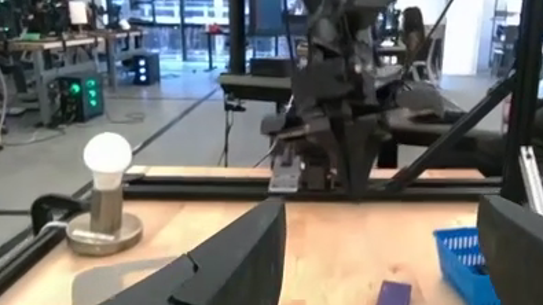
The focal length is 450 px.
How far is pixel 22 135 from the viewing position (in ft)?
15.14

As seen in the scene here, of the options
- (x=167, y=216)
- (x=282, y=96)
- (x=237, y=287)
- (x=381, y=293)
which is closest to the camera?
(x=237, y=287)

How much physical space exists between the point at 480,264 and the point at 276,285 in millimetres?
525

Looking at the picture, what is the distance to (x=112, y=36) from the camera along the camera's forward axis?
17.389 ft

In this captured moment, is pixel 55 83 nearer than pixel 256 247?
No

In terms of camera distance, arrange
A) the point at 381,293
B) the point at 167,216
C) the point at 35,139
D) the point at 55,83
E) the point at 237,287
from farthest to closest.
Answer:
the point at 55,83 → the point at 35,139 → the point at 167,216 → the point at 381,293 → the point at 237,287

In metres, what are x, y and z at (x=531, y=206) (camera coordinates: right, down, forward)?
(0.440, 0.094, 0.701)

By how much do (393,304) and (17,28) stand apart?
5.26 m

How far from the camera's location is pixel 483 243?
98mm

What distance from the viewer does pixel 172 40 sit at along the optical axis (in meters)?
5.88

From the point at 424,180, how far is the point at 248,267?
2.593 feet

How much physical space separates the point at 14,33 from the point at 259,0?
4416 mm

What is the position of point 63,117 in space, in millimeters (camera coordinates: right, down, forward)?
(-2137, -375, 4997)

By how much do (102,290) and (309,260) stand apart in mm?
261

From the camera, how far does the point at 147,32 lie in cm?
585.0

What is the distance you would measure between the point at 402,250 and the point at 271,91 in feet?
2.32

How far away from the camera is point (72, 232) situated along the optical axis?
2.143 ft

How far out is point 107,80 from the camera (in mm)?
6157

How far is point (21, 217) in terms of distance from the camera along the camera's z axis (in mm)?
2831

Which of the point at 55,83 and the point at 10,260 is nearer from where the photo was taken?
the point at 10,260

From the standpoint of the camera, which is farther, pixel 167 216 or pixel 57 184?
pixel 57 184

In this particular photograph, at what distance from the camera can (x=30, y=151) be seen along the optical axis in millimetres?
4075

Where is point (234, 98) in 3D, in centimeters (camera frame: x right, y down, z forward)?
(-10.4, -16.1, 134.0)
